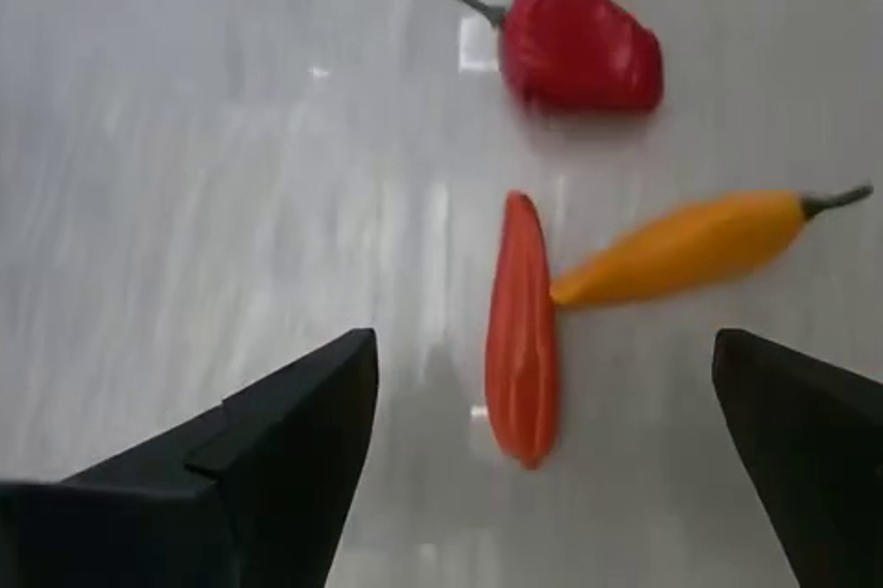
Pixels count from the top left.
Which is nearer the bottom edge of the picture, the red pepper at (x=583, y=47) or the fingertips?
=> The fingertips are closer to the bottom edge than the red pepper at (x=583, y=47).
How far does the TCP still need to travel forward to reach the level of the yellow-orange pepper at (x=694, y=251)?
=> I'd say 2.0 cm.
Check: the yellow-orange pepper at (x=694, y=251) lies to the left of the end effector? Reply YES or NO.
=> NO
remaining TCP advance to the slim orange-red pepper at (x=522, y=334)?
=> That'd be 1.7 cm.
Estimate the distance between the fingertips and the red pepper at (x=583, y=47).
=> 6.6 cm from the fingertips.
